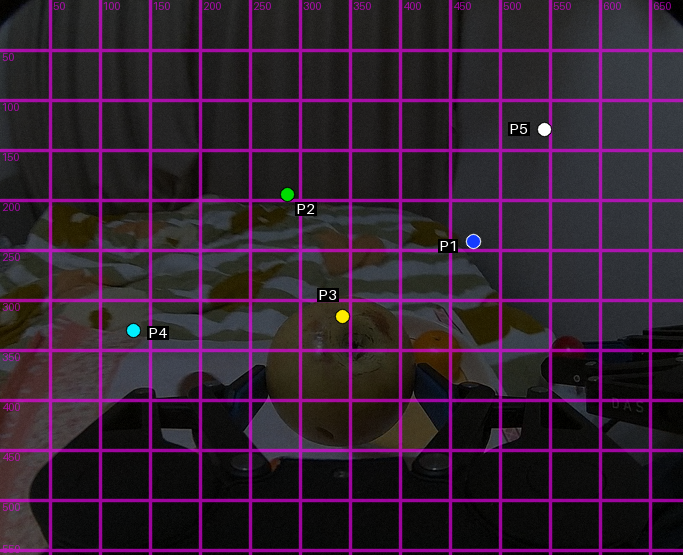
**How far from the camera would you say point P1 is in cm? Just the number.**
119.2

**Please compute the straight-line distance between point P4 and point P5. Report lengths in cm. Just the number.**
122.6

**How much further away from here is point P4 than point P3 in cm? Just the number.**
51.3

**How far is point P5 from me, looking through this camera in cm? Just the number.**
69.4

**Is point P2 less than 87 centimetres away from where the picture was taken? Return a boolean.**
False

